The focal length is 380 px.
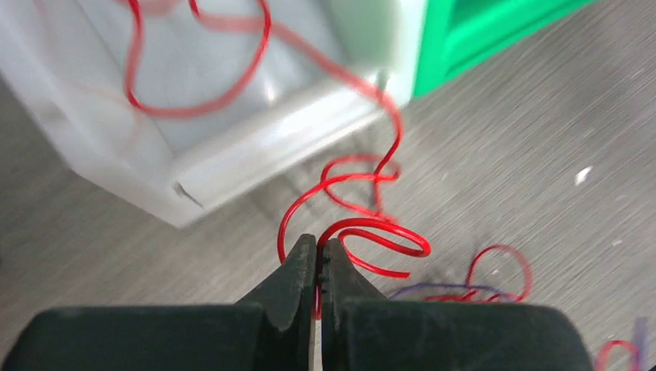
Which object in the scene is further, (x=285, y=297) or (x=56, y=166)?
(x=56, y=166)

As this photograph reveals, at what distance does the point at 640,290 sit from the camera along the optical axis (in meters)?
0.282

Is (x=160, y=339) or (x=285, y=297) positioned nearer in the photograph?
(x=160, y=339)

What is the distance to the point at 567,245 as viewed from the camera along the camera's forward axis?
0.842 ft

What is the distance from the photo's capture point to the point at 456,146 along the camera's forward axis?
22.2 cm

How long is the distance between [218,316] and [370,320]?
0.013 m

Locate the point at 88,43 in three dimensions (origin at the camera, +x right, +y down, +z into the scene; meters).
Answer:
(-0.093, -0.055, 0.147)

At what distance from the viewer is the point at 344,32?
0.588 ft

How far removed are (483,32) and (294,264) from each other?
0.128 metres

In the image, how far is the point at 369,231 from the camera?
0.223 meters

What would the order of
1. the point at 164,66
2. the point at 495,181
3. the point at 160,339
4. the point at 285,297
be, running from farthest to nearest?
the point at 495,181, the point at 164,66, the point at 285,297, the point at 160,339

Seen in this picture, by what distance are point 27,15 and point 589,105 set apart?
27.5 centimetres

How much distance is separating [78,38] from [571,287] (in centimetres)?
31.7

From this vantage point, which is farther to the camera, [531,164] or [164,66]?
[531,164]

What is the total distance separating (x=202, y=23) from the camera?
17.7cm

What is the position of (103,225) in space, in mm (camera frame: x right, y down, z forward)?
(-113, 20, 189)

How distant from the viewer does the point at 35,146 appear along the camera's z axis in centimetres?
17.5

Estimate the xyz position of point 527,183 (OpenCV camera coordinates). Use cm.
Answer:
(12.3, -0.1, 23.8)

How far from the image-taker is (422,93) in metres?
0.176

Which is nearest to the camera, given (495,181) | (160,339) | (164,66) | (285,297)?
(160,339)

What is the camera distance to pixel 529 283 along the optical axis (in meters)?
0.257

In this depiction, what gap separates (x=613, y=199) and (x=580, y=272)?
54 mm
